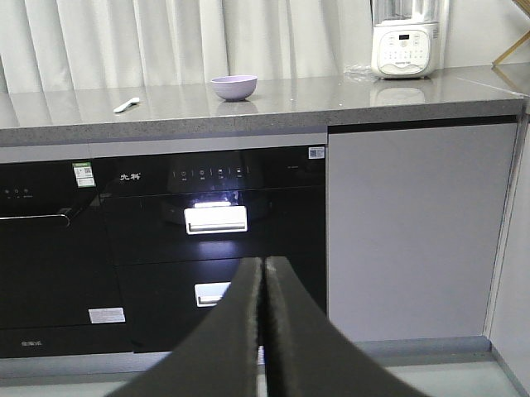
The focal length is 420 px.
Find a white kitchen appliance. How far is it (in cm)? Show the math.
Location: (406, 47)
Opposite edges: (373, 39), (438, 39)
Apparent span = 438 - 373 = 65 px
Real span ≈ 19.2 cm
Depth = focal length × real span / apparent span = 420 × 19.2 / 65 = 124.1 cm
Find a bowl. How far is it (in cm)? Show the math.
Location: (230, 87)
Opposite edges: (213, 88), (254, 88)
Apparent span = 254 - 213 = 41 px
Real span ≈ 11.2 cm
Depth = focal length × real span / apparent span = 420 × 11.2 / 41 = 114.7 cm
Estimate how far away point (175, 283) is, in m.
1.184
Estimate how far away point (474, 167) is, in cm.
104.4
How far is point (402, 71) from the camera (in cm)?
131.1
